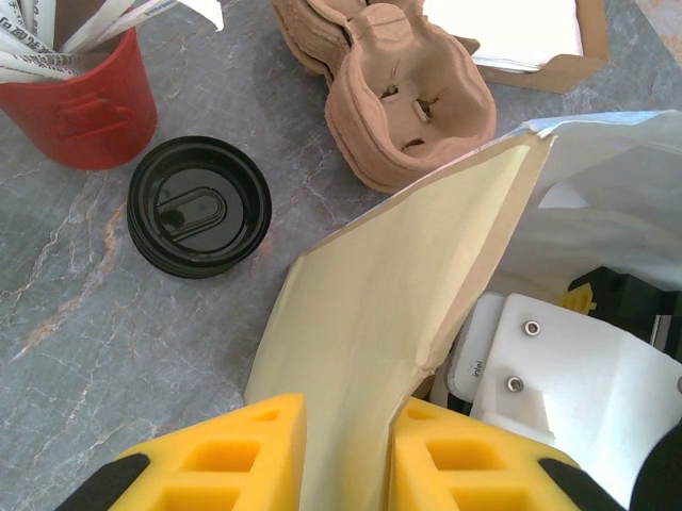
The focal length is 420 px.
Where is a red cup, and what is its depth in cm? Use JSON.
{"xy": [91, 121], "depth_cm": 24.1}
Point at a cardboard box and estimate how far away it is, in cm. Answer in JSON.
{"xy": [565, 71], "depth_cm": 41.2}
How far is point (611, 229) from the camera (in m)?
0.159
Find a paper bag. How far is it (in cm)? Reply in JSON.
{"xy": [373, 306], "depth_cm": 10.8}
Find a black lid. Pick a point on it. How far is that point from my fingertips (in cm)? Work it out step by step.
Where the fingertips would meet: at (341, 411), depth ~ 9.4 cm
Black lid: at (199, 207), depth ~ 28.5 cm
Forward = object depth - fingertip depth = 28.5 - 9.4 = 19.1 cm
Right of the fingertips ~ -9.4 cm
Down from the fingertips ~ -6.8 cm
Straight-line distance = sqrt(forward**2 + right**2 + down**2) = sqrt(19.1**2 + (-9.4)**2 + (-6.8)**2) = 22.3 cm
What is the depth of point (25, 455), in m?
0.269
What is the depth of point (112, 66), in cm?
21.9
